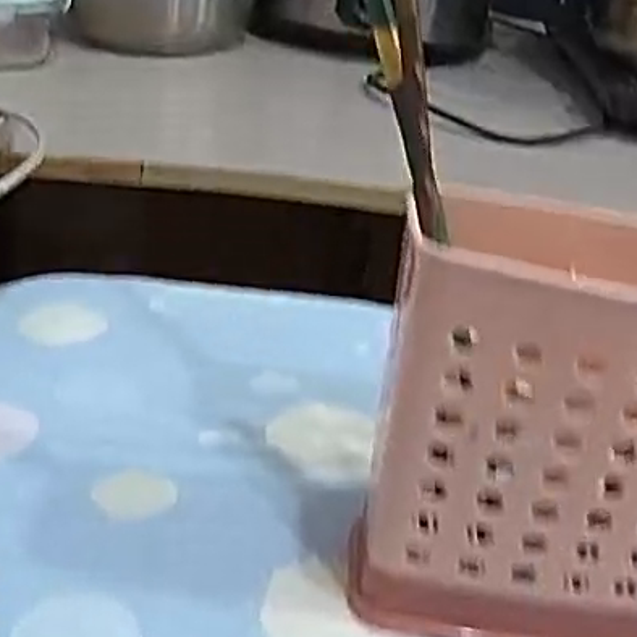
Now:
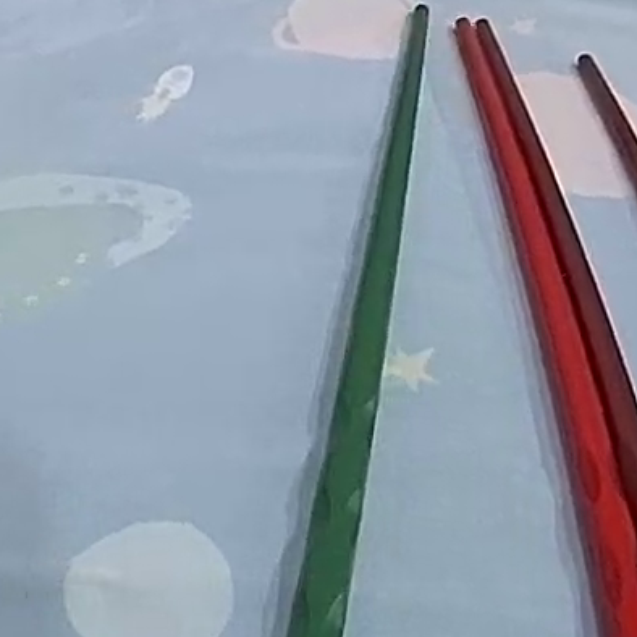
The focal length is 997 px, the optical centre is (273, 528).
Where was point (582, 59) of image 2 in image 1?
out of view
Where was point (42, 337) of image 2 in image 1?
out of view
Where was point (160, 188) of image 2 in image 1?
out of view
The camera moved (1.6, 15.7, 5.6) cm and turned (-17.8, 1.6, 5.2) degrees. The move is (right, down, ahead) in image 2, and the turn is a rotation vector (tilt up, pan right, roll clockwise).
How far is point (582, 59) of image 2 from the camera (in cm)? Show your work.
In image 1: out of view, so can't triangulate
Depth ≈ 22.5 cm
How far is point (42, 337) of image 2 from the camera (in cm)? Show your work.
In image 1: out of view, so can't triangulate
Depth ≈ 17.0 cm
